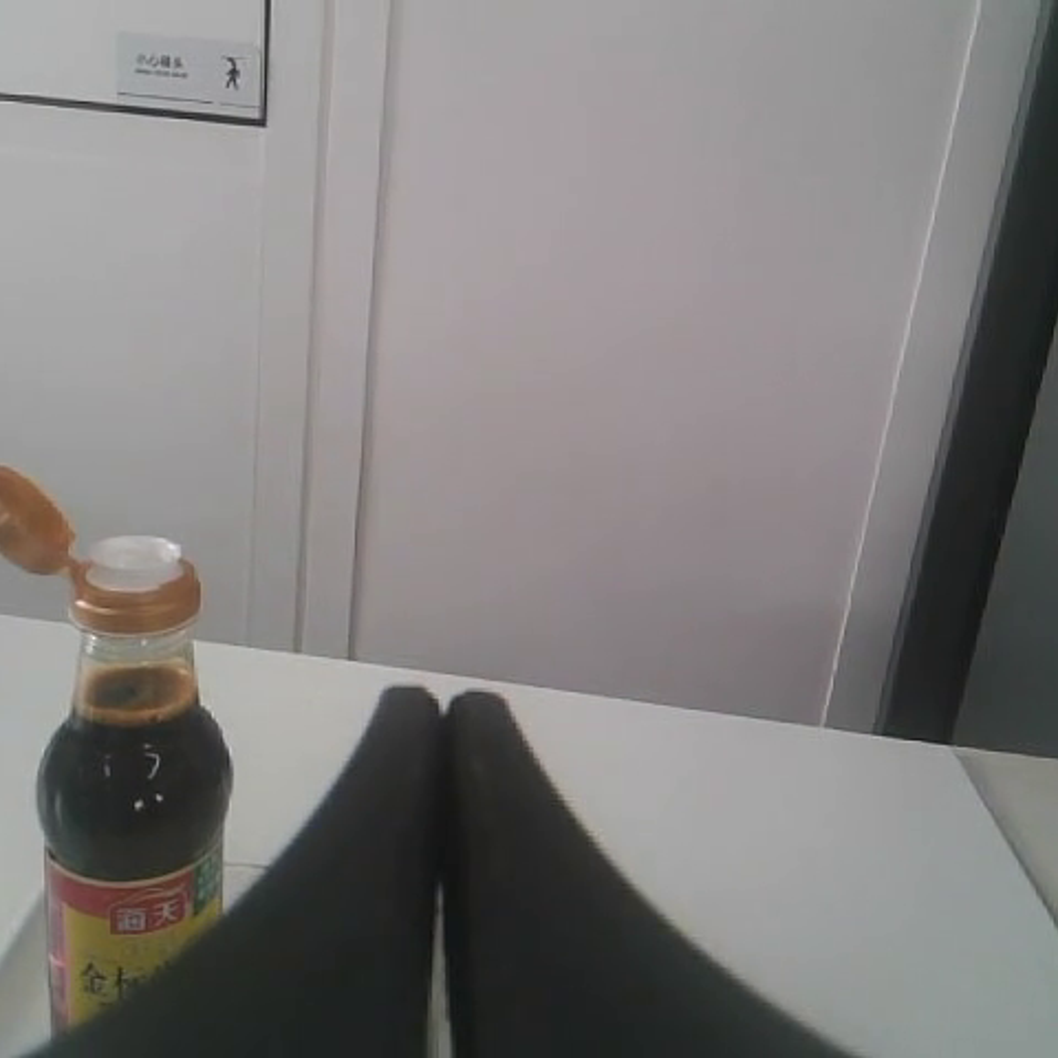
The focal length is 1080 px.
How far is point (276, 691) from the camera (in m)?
0.77
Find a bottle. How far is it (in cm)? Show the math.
Location: (133, 816)
Endpoints: (36, 786), (232, 786)
Apparent span = 232 − 36 = 196 px
Actual span ≈ 6.5 cm
Depth = focal length × actual span ÷ apparent span = 1080 × 6.5 ÷ 196 = 35.8 cm
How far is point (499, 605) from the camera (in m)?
1.28
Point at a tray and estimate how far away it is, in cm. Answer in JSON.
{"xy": [1, 988], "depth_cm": 48.4}
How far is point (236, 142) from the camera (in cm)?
117.5
